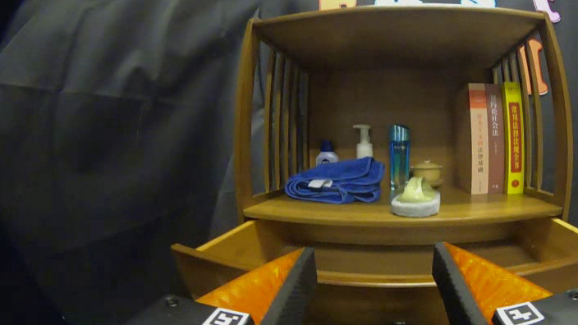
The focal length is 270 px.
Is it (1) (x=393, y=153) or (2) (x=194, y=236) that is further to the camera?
(2) (x=194, y=236)

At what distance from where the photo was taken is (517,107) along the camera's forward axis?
0.401m

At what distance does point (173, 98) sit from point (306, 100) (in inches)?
18.58

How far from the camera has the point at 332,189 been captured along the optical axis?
518mm

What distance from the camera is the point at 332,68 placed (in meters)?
0.723

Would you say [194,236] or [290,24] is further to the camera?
[194,236]

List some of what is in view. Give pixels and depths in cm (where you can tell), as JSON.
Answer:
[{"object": "folded blue cloth", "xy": [337, 180], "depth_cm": 53.2}, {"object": "tall blue bottle", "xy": [399, 156], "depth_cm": 64.7}, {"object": "small pot", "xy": [428, 170], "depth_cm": 59.1}, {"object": "little white dish", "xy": [415, 203], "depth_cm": 37.1}, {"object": "drawer", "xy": [400, 286]}, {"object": "countertop", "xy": [491, 208], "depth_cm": 34.7}]

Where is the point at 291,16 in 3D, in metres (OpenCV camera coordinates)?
(-0.017, -0.307, 0.434)

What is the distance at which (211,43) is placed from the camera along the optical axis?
0.999 meters

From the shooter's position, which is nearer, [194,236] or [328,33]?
[328,33]

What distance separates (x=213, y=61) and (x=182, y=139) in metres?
0.398

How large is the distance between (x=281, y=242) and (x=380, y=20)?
53.9 cm

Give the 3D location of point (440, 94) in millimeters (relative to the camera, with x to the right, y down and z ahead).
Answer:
(415, -220, 642)

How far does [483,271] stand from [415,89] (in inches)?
27.80

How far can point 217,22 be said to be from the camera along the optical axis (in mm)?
1007

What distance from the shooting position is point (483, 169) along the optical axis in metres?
0.465

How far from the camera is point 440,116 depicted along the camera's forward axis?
0.646 m

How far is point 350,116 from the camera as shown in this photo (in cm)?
75.0
